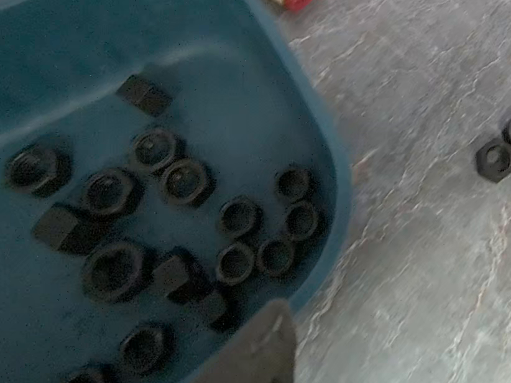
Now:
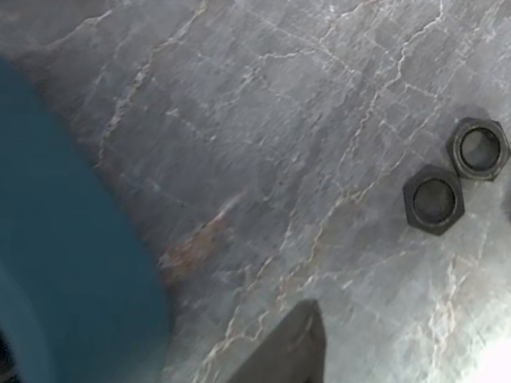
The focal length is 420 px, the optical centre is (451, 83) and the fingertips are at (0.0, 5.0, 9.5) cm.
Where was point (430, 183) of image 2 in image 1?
[495, 148]
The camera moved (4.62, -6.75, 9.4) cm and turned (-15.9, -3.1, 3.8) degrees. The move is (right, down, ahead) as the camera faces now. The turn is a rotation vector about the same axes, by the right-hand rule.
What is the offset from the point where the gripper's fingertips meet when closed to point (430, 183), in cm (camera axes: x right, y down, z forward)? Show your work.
Same point in image 1: (495, 148)
Lens distortion: small
Without the rotation = (495, 148) rotated by (15.9, 3.1, -3.8) degrees = (518, 27)
Shift in y = 27 - 183 = -156 px
Pixels from centre = 27 - 83 = -56 px
Depth = (focal length × move down - pixels from centre × move ahead) / shift = (420 × (-6.75) - (-56) × 9.4) / (-156) = (-2835 - (-526.4)) / (-156) = -2308.6 / (-156) = 14.8 cm
Right of the camera ≈ -0.7 cm
Down from the camera ≈ 3.3 cm
From the fingertips = (right, down, depth) - fingertips = (-0.7, 3.3, 14.8) - (0.0, 5.0, 9.5) = (-0.7, -1.7, 5.3) cm
Between the fingers? no
